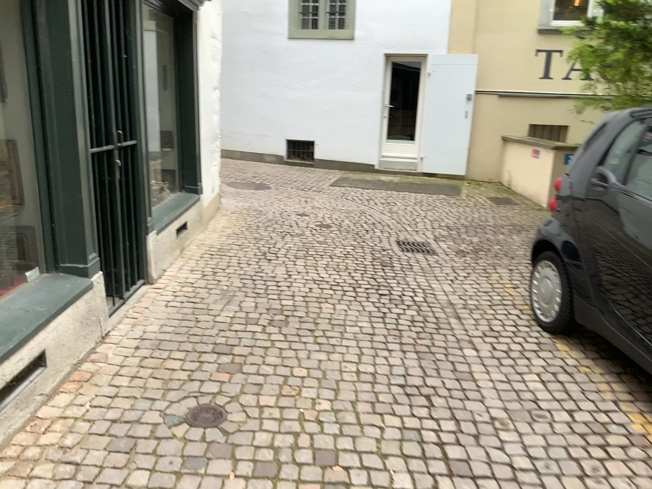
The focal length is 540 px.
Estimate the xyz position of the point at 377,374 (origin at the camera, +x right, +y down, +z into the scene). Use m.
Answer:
(0.32, 0.74, 3.12)

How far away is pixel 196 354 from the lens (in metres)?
3.18

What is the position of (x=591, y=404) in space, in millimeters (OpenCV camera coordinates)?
(1453, 861, 2924)

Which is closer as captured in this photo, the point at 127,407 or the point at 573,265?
the point at 127,407

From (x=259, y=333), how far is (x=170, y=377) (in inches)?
30.3

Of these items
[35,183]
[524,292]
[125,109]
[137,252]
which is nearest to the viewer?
[35,183]

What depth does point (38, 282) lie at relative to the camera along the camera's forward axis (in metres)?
2.88

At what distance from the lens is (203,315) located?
12.3 feet

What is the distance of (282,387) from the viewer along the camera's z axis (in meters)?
2.89

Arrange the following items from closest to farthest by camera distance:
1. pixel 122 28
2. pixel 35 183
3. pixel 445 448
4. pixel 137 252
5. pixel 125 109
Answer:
pixel 445 448 < pixel 35 183 < pixel 122 28 < pixel 125 109 < pixel 137 252

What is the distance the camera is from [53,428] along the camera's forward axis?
2.38m

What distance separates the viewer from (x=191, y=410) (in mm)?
2607

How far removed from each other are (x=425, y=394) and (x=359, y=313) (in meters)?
1.18

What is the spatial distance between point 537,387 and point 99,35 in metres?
3.17

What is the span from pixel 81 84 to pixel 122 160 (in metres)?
0.75

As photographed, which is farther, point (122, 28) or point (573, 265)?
point (573, 265)

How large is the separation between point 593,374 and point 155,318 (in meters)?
2.77

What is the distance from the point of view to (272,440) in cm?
242

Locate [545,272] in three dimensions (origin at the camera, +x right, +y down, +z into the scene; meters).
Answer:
(1.55, 0.19, 3.76)

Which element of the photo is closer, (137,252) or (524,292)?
(137,252)

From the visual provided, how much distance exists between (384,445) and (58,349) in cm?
162

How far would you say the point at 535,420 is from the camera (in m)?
2.76

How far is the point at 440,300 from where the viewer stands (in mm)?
4461
